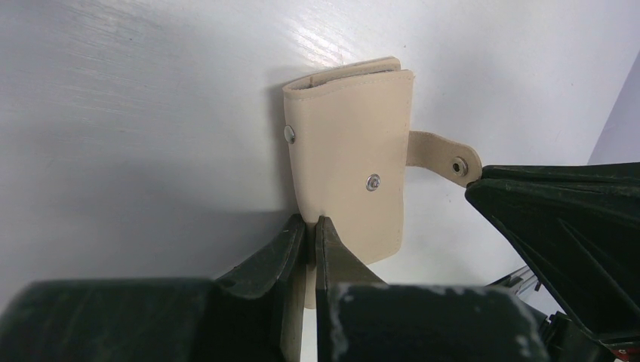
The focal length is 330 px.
From the camera's viewpoint, the farther of the spot at pixel [570, 62] and the spot at pixel [214, 119] is the spot at pixel [570, 62].
The range from the camera to the spot at pixel [423, 183] is 8.8 inches.
Of the spot at pixel [105, 148] and the spot at pixel [356, 234], the more distant from the viewpoint is the spot at pixel [356, 234].
The estimated depth of the spot at pixel [561, 273] from the camera is 5.7 inches.
